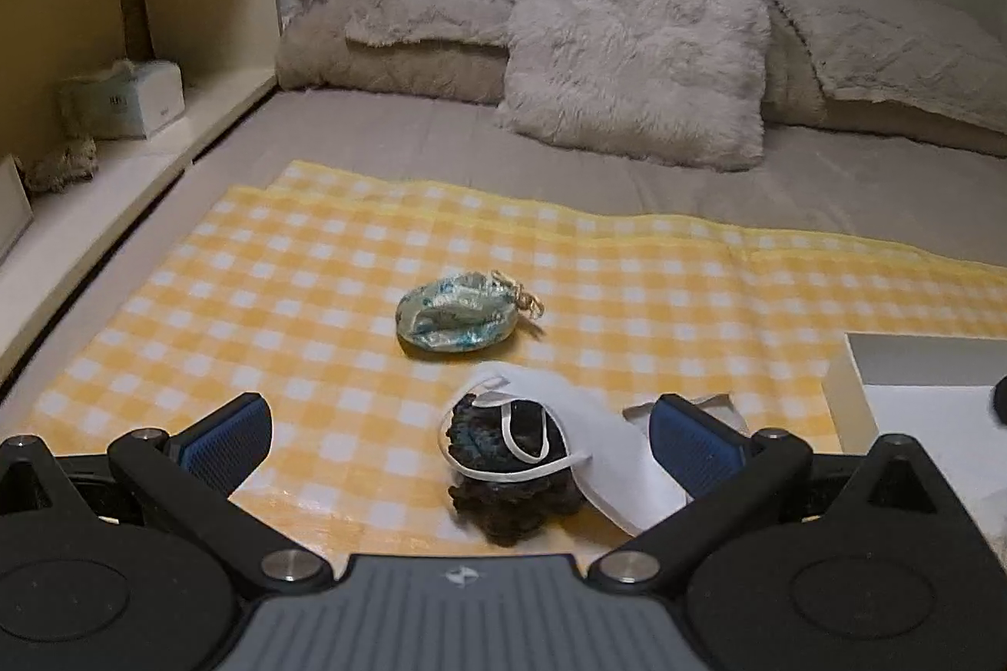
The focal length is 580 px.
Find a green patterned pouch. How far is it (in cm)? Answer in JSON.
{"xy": [453, 314], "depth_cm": 39.3}
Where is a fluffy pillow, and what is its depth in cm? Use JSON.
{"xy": [638, 34], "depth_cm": 64.3}
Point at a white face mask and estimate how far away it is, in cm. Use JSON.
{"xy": [584, 427], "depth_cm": 28.4}
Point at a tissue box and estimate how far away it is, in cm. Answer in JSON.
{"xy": [130, 100], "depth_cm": 59.8}
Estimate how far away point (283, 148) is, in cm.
65.9
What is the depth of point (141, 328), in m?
0.385
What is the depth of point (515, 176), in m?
0.642
